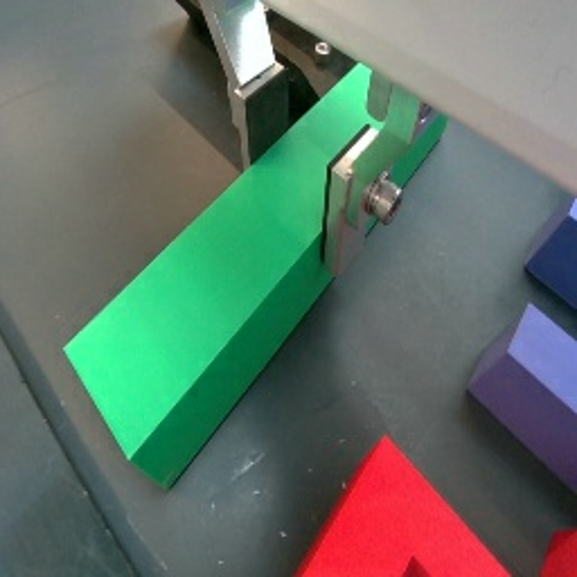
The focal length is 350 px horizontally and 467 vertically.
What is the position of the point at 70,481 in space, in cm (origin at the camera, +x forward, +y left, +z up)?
(11.8, 7.1, -4.9)

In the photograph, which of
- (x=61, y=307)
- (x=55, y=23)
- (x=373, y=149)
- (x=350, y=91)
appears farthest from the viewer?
(x=55, y=23)

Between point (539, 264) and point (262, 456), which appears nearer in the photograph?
point (262, 456)

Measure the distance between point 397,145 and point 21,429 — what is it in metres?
0.148

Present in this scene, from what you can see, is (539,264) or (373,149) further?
(539,264)

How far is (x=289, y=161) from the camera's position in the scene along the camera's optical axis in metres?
0.158

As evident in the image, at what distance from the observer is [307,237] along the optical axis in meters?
0.140

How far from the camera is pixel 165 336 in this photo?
0.402ft

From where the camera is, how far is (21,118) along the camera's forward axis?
0.202 metres

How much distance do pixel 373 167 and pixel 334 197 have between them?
0.015 m

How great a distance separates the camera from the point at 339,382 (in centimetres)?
14.6

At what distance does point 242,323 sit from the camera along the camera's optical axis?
0.125 m

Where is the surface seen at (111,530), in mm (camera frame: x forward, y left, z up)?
(123, 60, -64)

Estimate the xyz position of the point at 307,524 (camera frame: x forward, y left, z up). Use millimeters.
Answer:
(125, -9, -63)

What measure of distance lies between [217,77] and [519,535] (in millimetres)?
229

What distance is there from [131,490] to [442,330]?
137mm

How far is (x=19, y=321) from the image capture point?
15.2 centimetres

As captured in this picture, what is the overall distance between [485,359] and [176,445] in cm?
12.4

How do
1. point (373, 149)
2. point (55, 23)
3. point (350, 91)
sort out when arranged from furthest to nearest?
point (55, 23) → point (350, 91) → point (373, 149)

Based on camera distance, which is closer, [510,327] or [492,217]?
[510,327]

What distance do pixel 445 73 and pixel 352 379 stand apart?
10.2cm

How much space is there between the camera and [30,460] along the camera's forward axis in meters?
0.117

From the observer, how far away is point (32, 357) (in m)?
0.146
